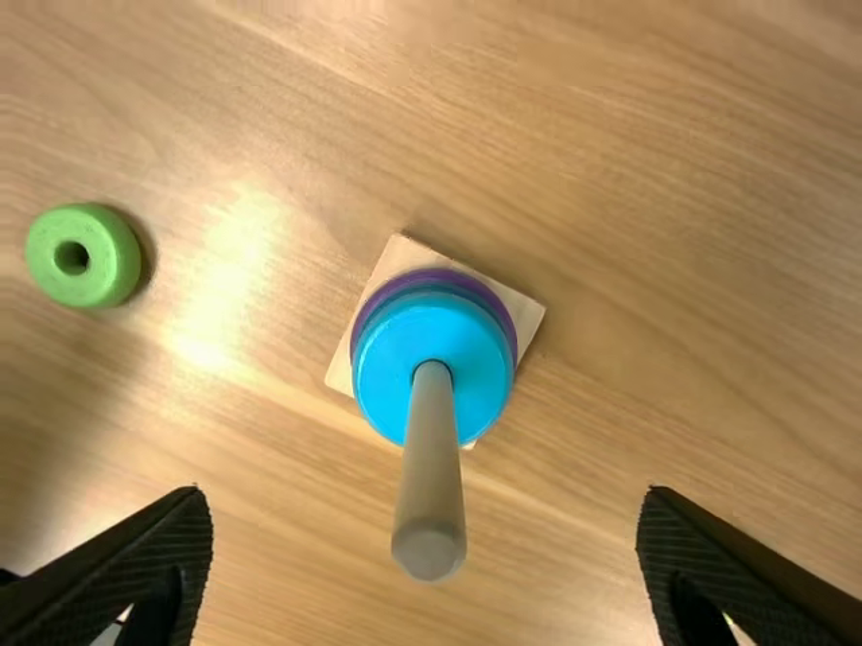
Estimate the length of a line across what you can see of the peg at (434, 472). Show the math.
True span ≈ 1.3 cm
Edge pixels: (402, 472), (461, 472)
Apparent span = 461 − 402 = 59 px
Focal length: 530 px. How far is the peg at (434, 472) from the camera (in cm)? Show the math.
Distance = focal length × true span / apparent span = 530 × 1.3 / 59 = 11.7 cm
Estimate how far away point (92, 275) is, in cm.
25.3
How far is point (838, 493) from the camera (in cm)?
28.9
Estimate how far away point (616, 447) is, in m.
0.286
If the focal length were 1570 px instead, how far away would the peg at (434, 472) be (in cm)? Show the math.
Distance = focal length × true span / apparent span = 1570 × 1.3 / 59 = 34.6 cm
